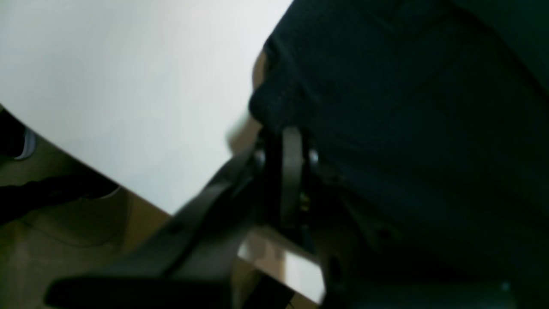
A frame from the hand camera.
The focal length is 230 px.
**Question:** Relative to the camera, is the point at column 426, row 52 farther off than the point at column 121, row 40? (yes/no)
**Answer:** Yes

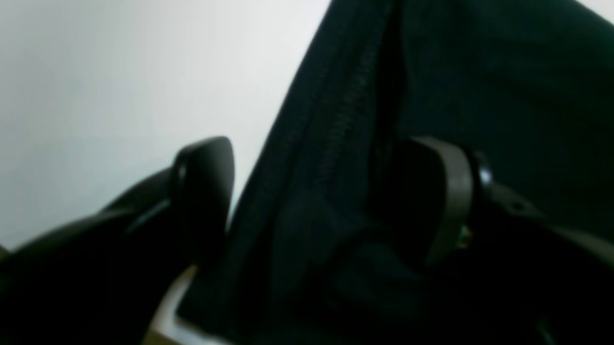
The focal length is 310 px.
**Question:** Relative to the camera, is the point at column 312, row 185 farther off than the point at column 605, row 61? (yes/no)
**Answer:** No

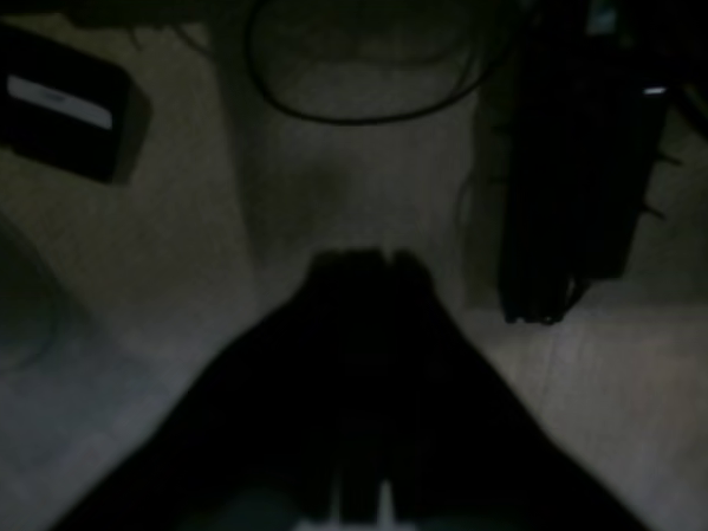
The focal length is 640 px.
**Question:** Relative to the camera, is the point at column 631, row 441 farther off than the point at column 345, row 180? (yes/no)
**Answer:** Yes

